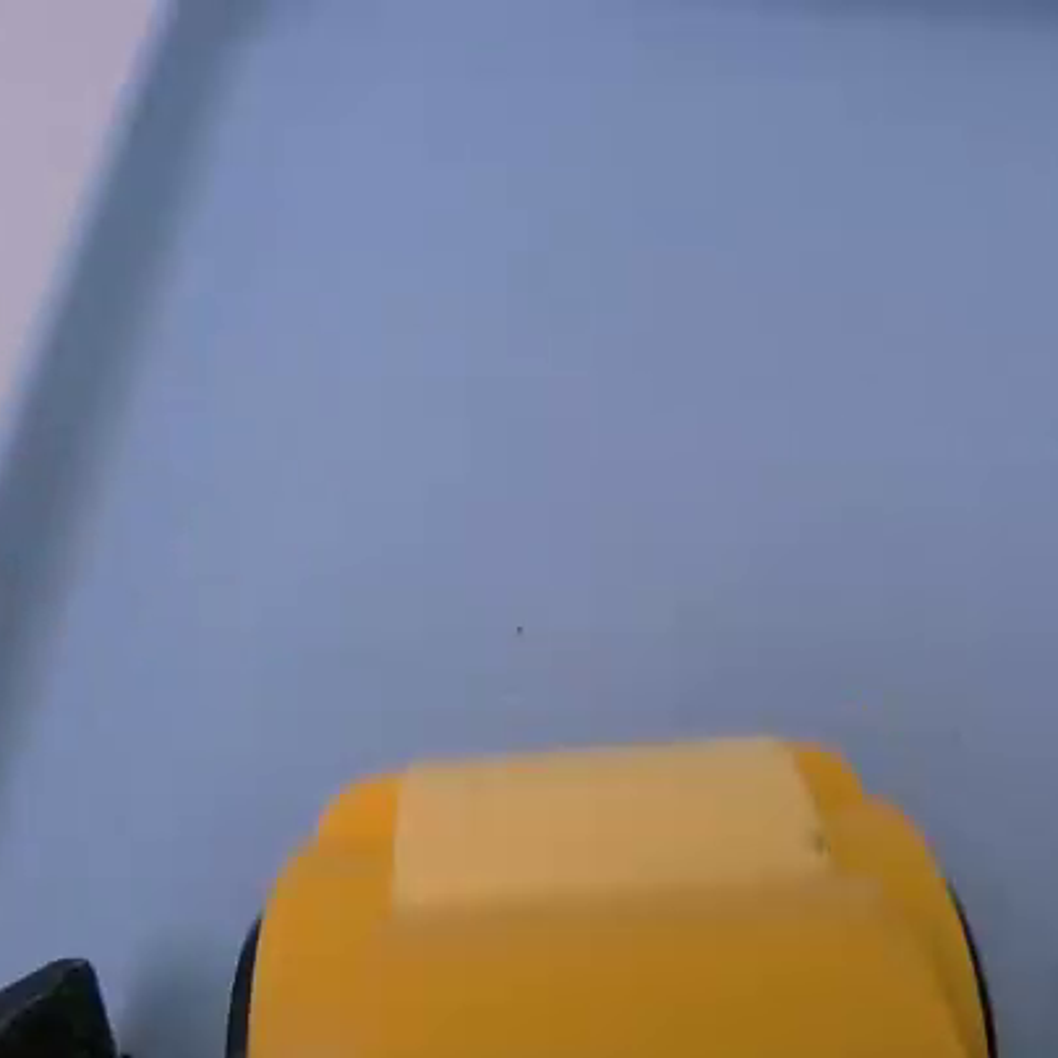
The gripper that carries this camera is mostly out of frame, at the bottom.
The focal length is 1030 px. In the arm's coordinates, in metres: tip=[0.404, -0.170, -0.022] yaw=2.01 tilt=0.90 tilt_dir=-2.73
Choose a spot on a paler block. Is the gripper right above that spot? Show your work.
Paler block: pixel (602, 824)
Spot straight below the gripper: (601, 1014)
Error right in the picture ~ -0.001 m
Error up in the picture ~ 0.013 m
Picture right, in the arm's axes = (cos(yaw), sin(yaw)) = (cos(2.01), sin(2.01)) = (-0.425, 0.905)
Picture up, in the arm's axes = (-sin(yaw), cos(yaw)) = (-0.905, -0.425)
Move = error right * picture right + error up * picture up = -0.001 * (-0.425, 0.905) + 0.013 * (-0.905, -0.425) = (-0.011, -0.006) m
Target = tip + move = (0.404, -0.170) + (-0.011, -0.006) = (0.393, -0.176) m
Distance to move = sqrt((-0.011)**2 + (-0.006)**2) = 0.013 m
Lined up (within 0.02 m)? 0.013 < 0.02, so yes
